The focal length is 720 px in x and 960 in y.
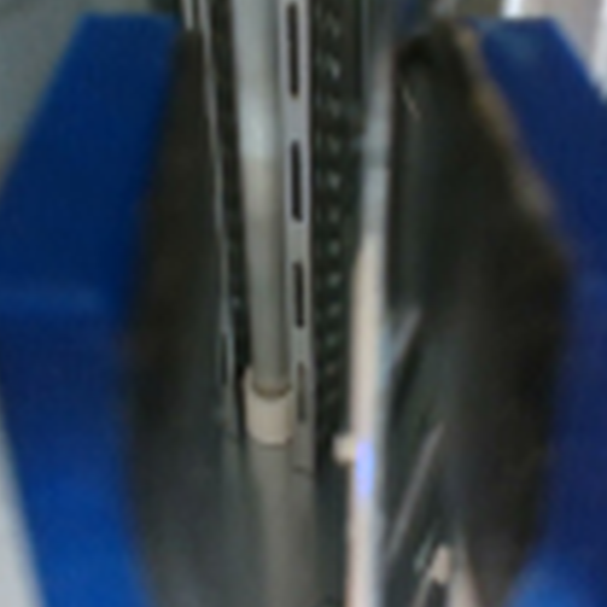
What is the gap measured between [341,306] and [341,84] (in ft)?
0.146

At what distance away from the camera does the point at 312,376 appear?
0.194 metres

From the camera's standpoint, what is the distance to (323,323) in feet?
0.624

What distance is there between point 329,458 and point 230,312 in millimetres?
42

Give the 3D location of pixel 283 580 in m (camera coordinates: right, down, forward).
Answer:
(-0.005, 0.052, 0.183)

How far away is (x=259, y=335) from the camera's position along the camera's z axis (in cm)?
19.9

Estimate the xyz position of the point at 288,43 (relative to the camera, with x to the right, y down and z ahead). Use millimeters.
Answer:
(-3, -45, 167)

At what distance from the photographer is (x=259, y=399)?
20.4 cm

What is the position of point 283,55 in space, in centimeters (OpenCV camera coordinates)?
(-0.5, -4.4, 16.9)

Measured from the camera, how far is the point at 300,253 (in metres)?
0.181

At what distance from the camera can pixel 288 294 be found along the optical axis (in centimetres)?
19.1

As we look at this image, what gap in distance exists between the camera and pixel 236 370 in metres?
0.206

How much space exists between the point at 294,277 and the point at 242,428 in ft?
0.145

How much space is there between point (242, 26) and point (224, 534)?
3.84 inches

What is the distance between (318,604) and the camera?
0.178 meters

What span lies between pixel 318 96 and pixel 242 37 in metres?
0.022

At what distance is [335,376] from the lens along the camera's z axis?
19.9cm

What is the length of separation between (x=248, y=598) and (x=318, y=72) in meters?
0.098
